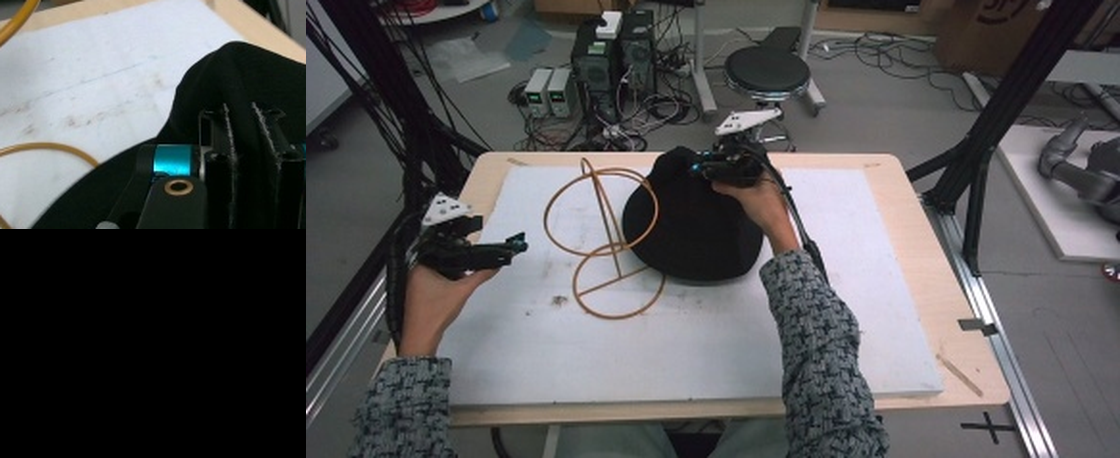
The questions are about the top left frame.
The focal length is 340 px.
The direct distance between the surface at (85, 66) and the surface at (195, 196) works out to 0.36 meters.
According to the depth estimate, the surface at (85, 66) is 0.41 meters from the camera.
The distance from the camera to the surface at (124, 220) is 0.07 meters.
